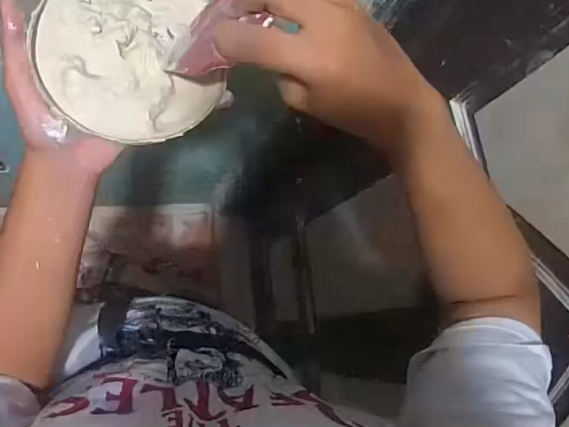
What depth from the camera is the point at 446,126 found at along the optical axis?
12.40 inches

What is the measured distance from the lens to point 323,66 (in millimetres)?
261

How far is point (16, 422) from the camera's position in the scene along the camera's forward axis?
29.0cm

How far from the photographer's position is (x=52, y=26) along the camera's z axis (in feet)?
1.004

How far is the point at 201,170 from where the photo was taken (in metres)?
1.408

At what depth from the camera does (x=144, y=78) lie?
0.331m

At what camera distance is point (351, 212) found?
0.915 m

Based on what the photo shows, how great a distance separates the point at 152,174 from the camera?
1.389m

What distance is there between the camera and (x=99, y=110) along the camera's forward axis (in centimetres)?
31.2
